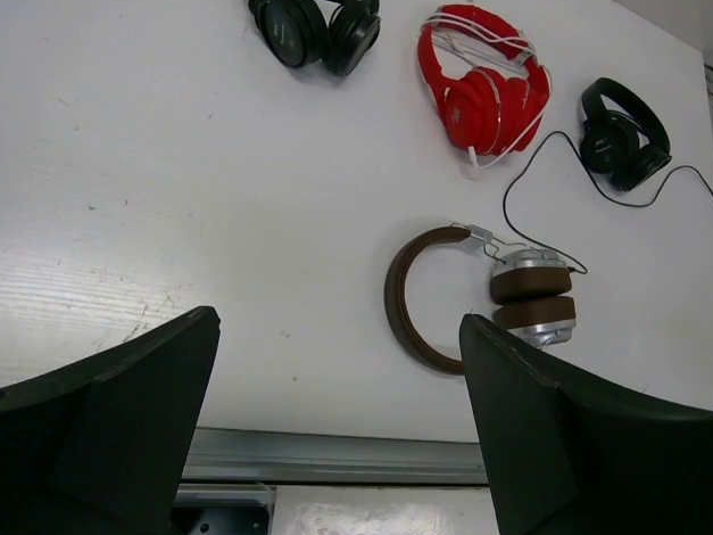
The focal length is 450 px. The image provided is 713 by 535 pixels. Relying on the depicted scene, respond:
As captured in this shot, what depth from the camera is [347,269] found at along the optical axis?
0.438m

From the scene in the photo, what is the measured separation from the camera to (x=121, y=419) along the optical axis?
0.296 feet

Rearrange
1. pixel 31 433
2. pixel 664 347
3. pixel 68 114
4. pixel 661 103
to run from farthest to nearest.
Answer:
pixel 661 103
pixel 664 347
pixel 68 114
pixel 31 433

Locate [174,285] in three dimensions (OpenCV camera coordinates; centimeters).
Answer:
(-15.2, 1.5, 37.1)

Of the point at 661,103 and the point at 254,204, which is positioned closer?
the point at 254,204

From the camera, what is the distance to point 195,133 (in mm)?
402

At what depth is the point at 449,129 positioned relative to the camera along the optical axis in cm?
50.7

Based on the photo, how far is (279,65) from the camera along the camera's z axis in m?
0.451

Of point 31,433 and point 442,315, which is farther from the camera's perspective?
point 442,315

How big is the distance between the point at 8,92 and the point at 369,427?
411 millimetres

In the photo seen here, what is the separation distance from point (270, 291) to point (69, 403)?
1.081 feet

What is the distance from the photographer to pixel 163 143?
15.33 inches

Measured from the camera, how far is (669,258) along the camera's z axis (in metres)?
0.654

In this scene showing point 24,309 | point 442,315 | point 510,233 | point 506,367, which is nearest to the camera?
point 506,367

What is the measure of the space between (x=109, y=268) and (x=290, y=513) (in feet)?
0.819

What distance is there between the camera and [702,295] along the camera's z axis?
668 mm

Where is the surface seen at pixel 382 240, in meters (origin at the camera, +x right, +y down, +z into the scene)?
(0.027, -0.027, 0.461)

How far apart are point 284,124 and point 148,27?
0.483 ft

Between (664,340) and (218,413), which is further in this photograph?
(664,340)

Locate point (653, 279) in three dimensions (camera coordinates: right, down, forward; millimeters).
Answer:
(421, 17, 629)

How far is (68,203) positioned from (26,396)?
0.333m

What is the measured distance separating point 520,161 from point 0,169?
1.753 ft

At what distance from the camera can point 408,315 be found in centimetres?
45.6
